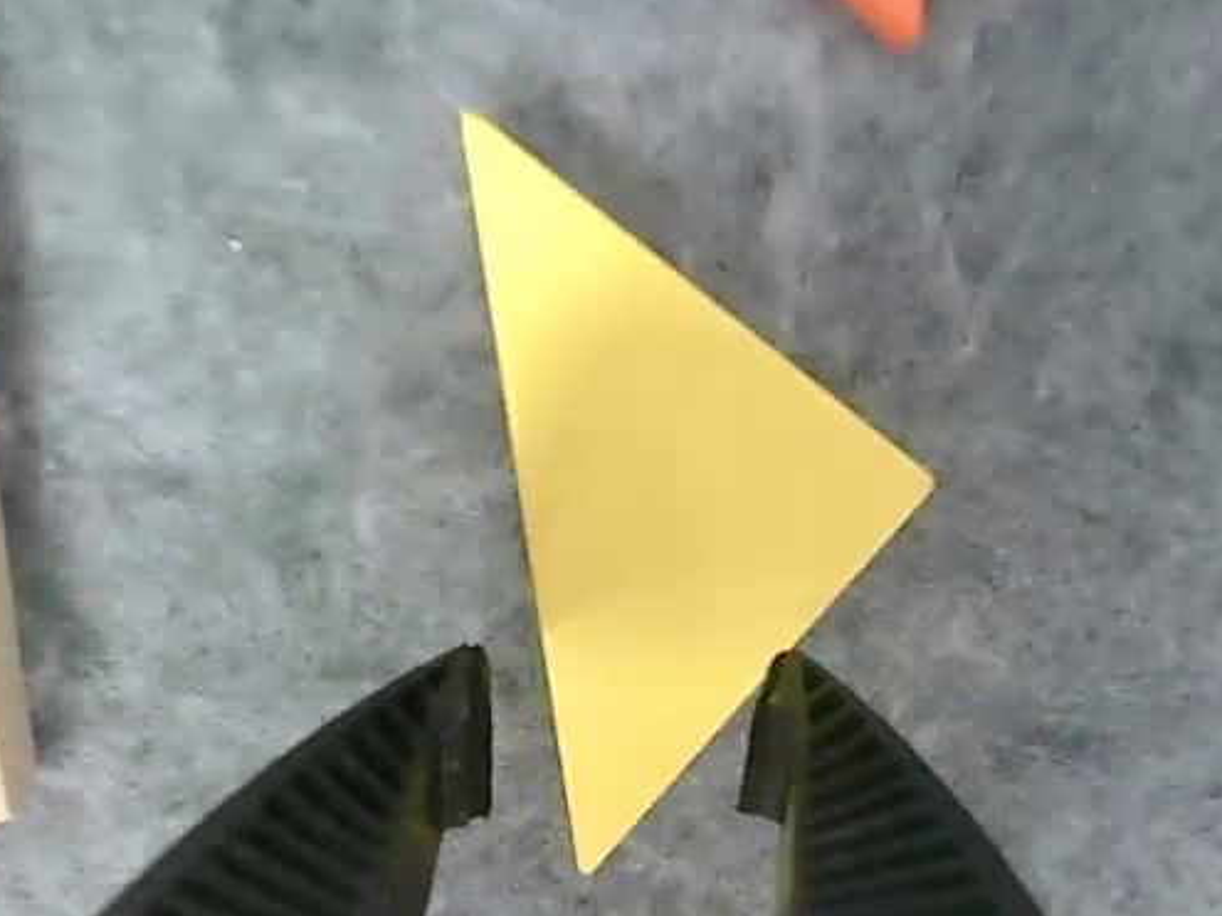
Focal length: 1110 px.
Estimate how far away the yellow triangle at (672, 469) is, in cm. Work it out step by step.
Real size ≈ 4.5 cm
Edges: (518, 494), (879, 437)
Size in the image = √((879 - 518)² + (494 - 437)²) = 365 px
Depth = focal length × real size / size in the image = 1110 × 4.5 / 365 = 13.7 cm
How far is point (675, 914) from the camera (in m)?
0.160
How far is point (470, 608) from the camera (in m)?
0.146
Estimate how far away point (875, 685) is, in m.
0.151
